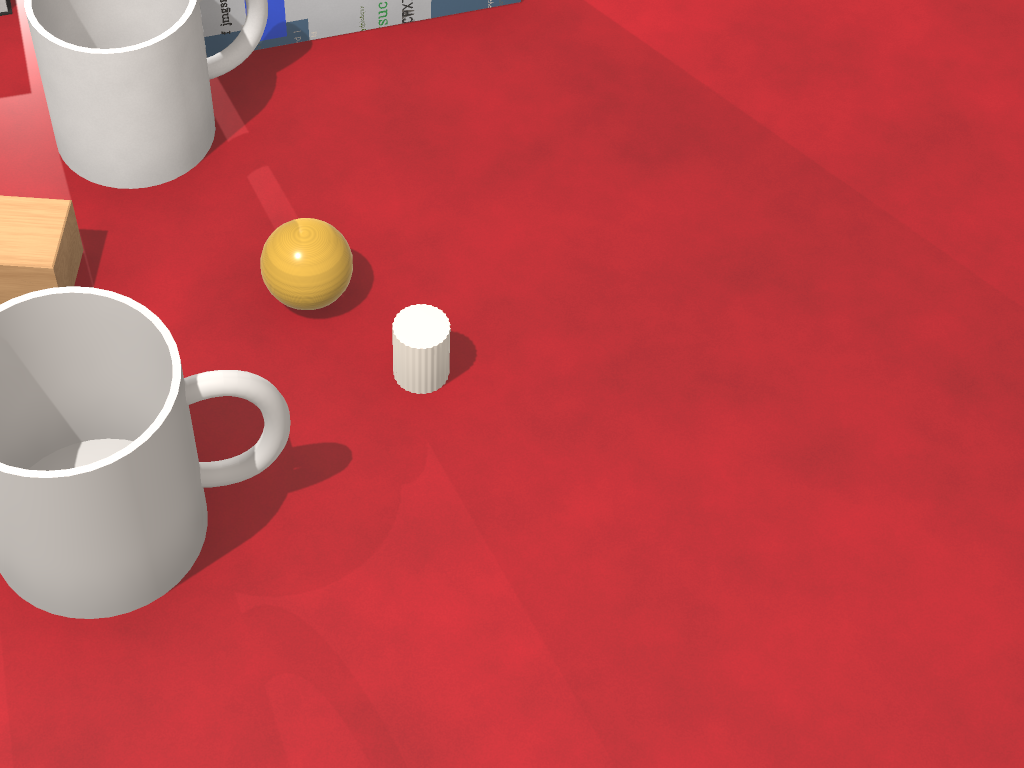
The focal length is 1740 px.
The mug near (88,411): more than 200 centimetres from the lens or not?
nope
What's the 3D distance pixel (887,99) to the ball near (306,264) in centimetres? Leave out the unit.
31
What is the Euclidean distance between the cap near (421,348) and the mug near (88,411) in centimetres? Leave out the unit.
14
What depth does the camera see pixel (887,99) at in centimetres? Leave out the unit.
86
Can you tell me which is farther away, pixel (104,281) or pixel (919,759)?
pixel (104,281)
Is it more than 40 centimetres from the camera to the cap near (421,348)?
yep
